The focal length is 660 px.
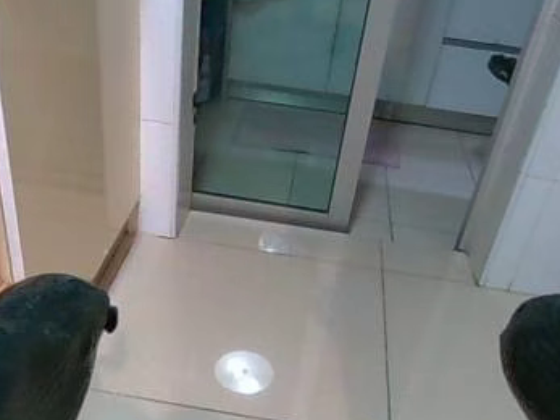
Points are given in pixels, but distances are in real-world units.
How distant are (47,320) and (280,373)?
101.8 centimetres

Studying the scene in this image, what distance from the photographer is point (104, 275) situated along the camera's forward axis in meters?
1.20

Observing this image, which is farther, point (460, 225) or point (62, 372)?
point (460, 225)

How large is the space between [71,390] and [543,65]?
4.048 feet

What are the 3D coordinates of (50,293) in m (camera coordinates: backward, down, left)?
(-0.085, 0.011, 0.030)

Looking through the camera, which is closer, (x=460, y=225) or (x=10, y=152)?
(x=10, y=152)

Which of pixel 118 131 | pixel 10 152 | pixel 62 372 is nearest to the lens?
pixel 62 372

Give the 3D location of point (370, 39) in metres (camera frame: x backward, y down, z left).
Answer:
(-1.284, -0.323, -0.171)

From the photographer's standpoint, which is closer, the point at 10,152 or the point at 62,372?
the point at 62,372

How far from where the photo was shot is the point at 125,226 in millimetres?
1267

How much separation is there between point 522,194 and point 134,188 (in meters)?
0.73

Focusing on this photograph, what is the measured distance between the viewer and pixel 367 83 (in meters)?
1.32

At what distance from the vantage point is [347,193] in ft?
4.69

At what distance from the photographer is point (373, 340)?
3.803ft

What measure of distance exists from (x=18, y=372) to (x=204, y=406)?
965 millimetres

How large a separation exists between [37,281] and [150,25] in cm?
113.5

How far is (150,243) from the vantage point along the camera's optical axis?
53.04 inches

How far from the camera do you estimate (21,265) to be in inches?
32.92

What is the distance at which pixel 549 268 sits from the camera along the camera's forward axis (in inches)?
51.00

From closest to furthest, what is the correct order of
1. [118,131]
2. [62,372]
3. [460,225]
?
[62,372] → [118,131] → [460,225]

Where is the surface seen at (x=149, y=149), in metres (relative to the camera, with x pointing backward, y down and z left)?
(-1.267, -0.115, 0.253)

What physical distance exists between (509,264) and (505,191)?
0.15 m

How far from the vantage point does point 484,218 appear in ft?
4.42
